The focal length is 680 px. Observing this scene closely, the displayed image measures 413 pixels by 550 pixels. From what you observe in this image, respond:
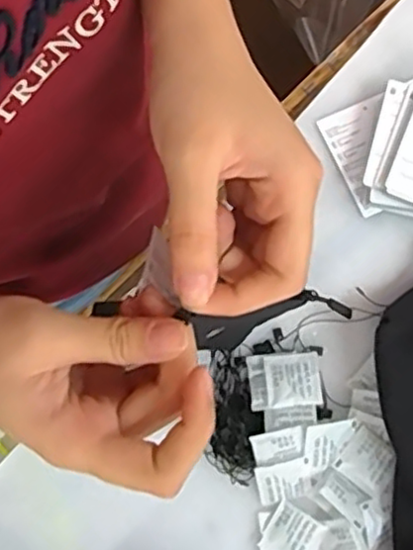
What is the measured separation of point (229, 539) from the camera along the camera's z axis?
527 millimetres

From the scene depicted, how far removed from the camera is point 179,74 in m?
0.255

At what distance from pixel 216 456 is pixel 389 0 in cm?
41.5

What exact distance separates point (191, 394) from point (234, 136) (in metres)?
0.098

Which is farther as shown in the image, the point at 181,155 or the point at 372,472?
the point at 372,472

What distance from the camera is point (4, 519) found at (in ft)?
1.708

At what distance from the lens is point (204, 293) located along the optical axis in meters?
0.263

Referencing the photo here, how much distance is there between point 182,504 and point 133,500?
0.039 m

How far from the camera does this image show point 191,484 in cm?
54.1

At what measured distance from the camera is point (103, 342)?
0.259 meters

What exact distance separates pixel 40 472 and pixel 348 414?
0.245 metres

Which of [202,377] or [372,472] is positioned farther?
[372,472]

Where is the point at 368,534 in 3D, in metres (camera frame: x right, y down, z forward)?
(0.118, 0.189, 0.506)

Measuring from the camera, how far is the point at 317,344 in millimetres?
544

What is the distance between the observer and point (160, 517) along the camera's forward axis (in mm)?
532

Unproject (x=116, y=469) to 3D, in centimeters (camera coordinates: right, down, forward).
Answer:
(-3.3, 7.1, 24.8)

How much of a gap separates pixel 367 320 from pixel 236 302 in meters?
0.300

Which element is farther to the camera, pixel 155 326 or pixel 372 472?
pixel 372 472

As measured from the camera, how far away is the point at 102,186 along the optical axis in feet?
1.164

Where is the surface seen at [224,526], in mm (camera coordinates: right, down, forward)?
(13, 194, 530)
